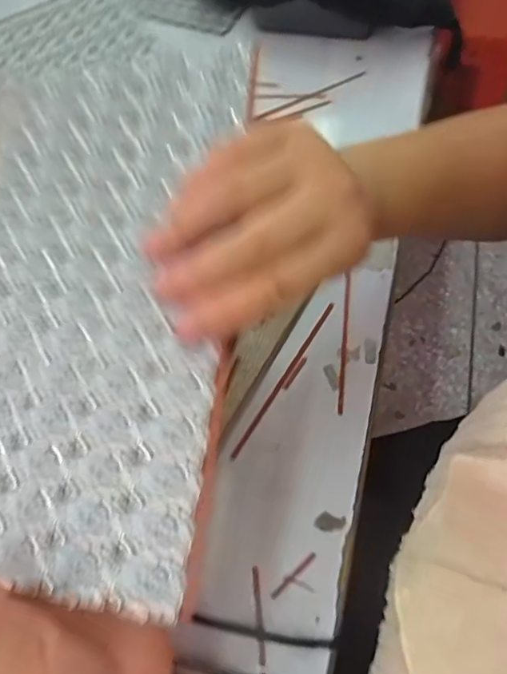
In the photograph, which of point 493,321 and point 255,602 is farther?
point 493,321

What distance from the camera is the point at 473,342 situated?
1246 millimetres

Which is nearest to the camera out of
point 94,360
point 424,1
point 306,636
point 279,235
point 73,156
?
point 279,235

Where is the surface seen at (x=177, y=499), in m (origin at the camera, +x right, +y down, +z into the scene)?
(-0.029, 0.062, 0.207)

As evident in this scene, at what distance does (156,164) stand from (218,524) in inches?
8.86

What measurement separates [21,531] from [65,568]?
0.087ft

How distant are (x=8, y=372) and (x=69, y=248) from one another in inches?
2.57

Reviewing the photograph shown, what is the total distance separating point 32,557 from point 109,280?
12.0 centimetres

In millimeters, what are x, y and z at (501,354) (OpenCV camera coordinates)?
(596, 37, 1232)

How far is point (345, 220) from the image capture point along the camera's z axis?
0.208m

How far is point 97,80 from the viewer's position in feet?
0.882

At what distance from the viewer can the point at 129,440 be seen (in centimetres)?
21.9

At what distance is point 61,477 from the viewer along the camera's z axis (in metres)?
0.224

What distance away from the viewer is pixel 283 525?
0.346 metres

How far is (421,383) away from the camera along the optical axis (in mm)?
1204

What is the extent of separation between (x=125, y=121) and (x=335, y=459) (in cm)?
25.4

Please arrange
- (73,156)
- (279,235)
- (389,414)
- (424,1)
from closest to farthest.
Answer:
(279,235) → (73,156) → (424,1) → (389,414)

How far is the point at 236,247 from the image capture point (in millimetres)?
204

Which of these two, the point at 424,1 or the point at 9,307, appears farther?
the point at 424,1

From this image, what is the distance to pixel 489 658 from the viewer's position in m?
0.202

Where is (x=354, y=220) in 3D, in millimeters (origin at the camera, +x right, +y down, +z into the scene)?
(42, -49, 210)

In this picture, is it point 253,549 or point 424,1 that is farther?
point 424,1

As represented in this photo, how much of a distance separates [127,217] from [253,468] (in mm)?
199
